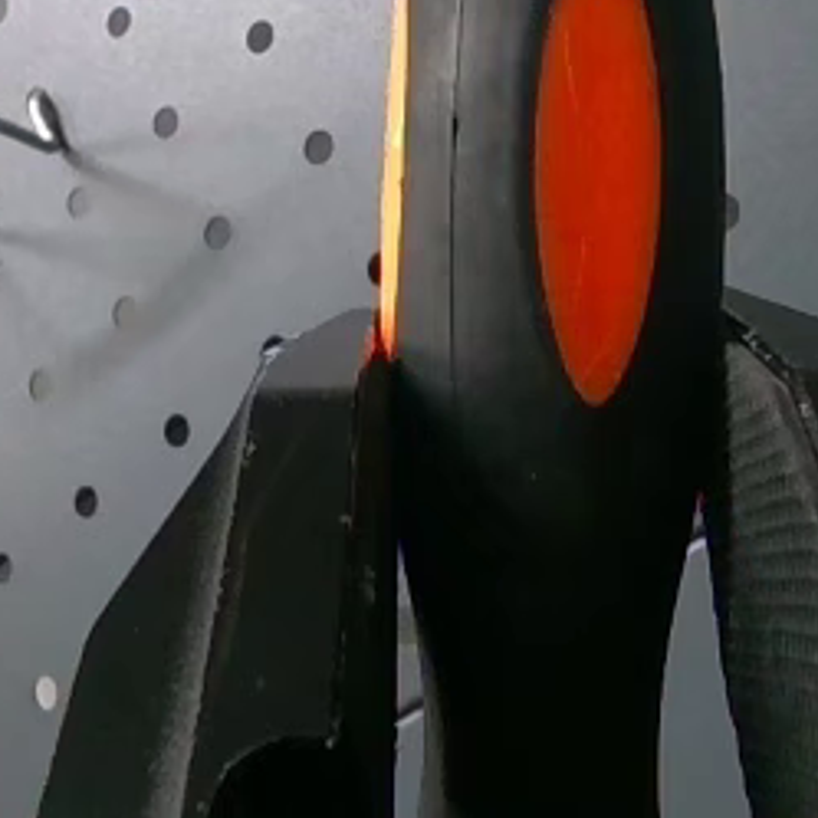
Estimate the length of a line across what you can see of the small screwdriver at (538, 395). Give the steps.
Real span ≈ 2.2 cm
Opposite edges: (392, 395), (721, 395)
Span in the image = 721 - 392 = 329 px
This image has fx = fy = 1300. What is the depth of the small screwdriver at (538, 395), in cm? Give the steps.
Depth = focal length × real span / span in the image = 1300 × 2.2 / 329 = 8.7 cm
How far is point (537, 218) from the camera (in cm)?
8.2
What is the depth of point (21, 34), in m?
0.263
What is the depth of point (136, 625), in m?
0.068
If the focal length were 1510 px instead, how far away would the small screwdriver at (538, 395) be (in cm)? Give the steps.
Depth = focal length × real span / span in the image = 1510 × 2.2 / 329 = 10.1 cm
